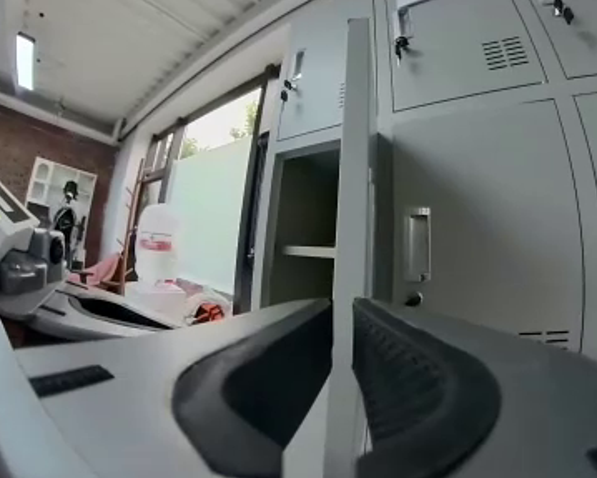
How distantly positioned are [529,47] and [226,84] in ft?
7.94

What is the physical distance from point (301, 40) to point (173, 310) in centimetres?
159.0

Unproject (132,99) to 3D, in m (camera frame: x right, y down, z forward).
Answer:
(-2.369, -1.760, 2.838)

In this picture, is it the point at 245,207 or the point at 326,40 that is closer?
the point at 326,40

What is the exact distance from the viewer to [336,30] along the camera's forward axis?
47.1 cm

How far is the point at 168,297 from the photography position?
1481 millimetres

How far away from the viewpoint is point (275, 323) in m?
0.09

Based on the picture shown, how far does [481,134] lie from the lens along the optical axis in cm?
27.9

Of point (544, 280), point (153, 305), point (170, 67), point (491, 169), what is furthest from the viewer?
point (170, 67)

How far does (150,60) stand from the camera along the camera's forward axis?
2078mm

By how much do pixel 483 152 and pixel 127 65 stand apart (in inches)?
132.35

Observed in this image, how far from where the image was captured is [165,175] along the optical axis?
9.387 ft

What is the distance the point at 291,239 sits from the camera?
2.032 feet

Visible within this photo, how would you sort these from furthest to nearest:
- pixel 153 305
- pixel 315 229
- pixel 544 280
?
1. pixel 153 305
2. pixel 315 229
3. pixel 544 280

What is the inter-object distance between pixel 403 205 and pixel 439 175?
0.07m

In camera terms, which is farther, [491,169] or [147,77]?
[147,77]

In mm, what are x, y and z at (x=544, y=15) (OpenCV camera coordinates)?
(401, -343, 182)

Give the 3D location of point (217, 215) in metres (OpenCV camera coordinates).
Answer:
(-0.684, -0.179, 2.096)

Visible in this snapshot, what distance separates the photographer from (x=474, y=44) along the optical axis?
0.891 ft

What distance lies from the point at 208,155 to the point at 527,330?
8.382 feet

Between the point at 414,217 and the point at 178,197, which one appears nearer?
the point at 414,217

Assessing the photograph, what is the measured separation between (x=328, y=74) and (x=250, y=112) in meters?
1.75

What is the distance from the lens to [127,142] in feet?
11.44
